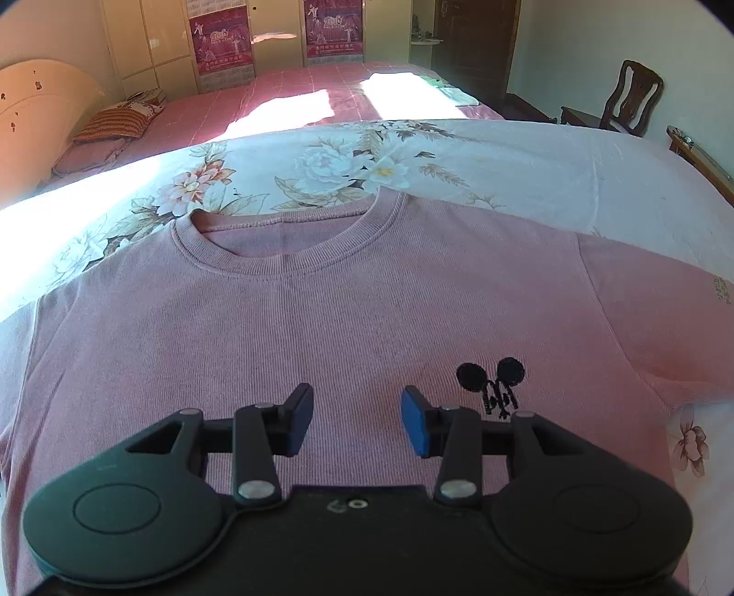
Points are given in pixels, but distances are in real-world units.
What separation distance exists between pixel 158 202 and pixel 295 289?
8.59 inches

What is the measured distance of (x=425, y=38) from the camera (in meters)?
2.005

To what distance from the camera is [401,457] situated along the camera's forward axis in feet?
0.549

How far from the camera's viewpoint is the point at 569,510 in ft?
0.156

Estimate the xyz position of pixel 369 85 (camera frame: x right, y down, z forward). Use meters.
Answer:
(0.040, -0.925, 1.183)

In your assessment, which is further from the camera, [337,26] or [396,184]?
[337,26]

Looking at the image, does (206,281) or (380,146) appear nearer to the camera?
(206,281)

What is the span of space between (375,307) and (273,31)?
2.375m

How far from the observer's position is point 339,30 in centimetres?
171.3

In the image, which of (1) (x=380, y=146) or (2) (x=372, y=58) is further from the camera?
(2) (x=372, y=58)

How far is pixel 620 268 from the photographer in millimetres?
249

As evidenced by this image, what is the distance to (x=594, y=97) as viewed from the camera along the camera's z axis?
1.729m

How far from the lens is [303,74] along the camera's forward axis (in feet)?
4.588

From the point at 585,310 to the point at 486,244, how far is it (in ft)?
0.313

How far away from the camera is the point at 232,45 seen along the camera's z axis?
1.631 metres

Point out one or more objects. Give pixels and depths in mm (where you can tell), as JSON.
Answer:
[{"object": "floral-print white bedspread", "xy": [528, 170], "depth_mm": 336}, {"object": "cream curved headboard", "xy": [32, 101]}]

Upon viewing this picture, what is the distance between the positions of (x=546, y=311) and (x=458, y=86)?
320.0 cm

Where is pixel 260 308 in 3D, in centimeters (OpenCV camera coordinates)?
(-6.8, -0.2, 22.7)
